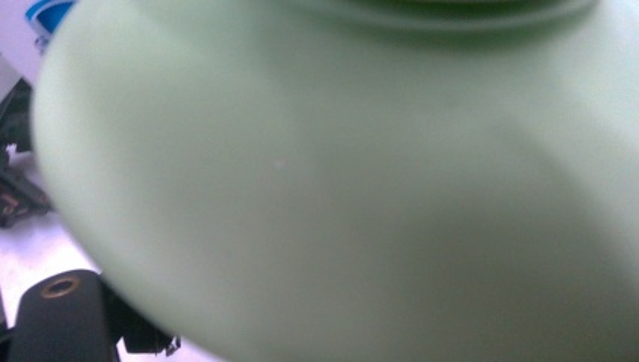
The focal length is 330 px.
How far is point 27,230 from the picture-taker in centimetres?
28.6

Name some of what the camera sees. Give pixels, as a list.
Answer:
- green bottle (339, 187)

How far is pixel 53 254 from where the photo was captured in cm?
27.3

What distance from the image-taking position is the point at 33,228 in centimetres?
28.7

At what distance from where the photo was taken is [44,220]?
29.1 centimetres
